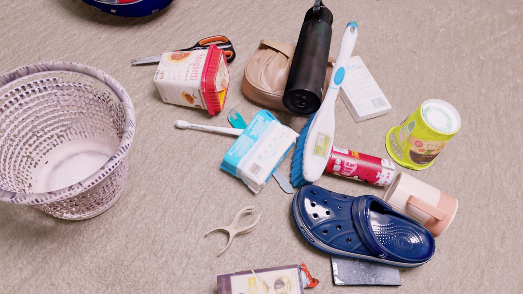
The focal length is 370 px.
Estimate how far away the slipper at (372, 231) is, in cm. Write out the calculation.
Opposite edges: (292, 215), (434, 241)
Actual size parallel to the image plane ≈ 24.4 cm
Size in the image = √((434 − 292)² + (241 − 215)²) = 144 px
Distance = focal length × actual size / size in the image = 370 × 24.4 / 144 = 62.7 cm
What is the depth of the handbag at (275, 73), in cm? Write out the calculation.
Opposite edges: (245, 66), (326, 90)
Actual size parallel to the image plane ≈ 17.9 cm
Size in the image = √((326 − 245)² + (90 − 66)²) = 84 px
Distance = focal length × actual size / size in the image = 370 × 17.9 / 84 = 78.8 cm
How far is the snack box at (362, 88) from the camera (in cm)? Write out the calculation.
Opposite edges: (350, 57), (385, 114)
Actual size parallel to the image plane ≈ 15.0 cm
Size in the image = √((385 − 350)² + (114 − 57)²) = 67 px
Distance = focal length × actual size / size in the image = 370 × 15.0 / 67 = 82.8 cm
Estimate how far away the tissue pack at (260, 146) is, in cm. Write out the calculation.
Opposite edges: (258, 111), (258, 192)
Actual size parallel to the image plane ≈ 15.0 cm
Size in the image = 192 − 111 = 81 px
Distance = focal length × actual size / size in the image = 370 × 15.0 / 81 = 68.5 cm
